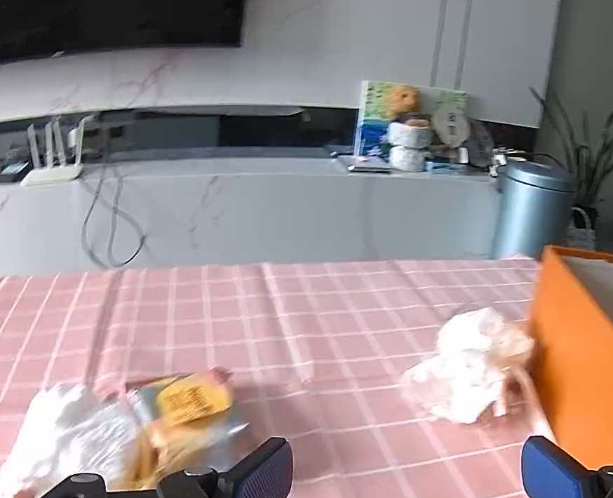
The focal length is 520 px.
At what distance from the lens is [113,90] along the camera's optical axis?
1.663 m

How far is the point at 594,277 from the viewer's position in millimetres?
425

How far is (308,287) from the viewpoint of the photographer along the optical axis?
594 millimetres

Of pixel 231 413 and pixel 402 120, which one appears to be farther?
pixel 402 120

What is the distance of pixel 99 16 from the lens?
4.843ft

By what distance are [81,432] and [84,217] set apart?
4.472ft

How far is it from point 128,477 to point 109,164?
5.032 feet

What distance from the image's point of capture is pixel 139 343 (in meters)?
0.470

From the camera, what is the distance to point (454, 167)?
1780mm

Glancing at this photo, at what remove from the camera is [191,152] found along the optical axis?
1.776 meters

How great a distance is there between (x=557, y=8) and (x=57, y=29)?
1.822 metres

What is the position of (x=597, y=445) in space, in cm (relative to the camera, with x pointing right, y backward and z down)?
(18.2, -27.6, 12.2)

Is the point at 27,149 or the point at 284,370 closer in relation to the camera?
the point at 284,370

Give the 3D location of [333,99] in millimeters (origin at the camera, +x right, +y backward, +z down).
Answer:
(80, -1797, -527)

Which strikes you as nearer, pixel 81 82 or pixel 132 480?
pixel 132 480

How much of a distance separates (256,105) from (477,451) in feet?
5.222

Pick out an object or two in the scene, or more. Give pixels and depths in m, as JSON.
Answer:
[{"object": "white TV console", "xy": [236, 205], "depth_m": 1.611}, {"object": "white-and-orange plush", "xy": [475, 370], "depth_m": 0.352}, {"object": "grey bin", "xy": [534, 209], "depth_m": 1.544}, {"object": "orange box", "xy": [601, 395], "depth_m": 0.282}, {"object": "yellow packet", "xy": [191, 398], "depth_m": 0.350}, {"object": "pink checked tablecloth", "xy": [334, 332], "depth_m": 0.502}]

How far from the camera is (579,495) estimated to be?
0.277 ft
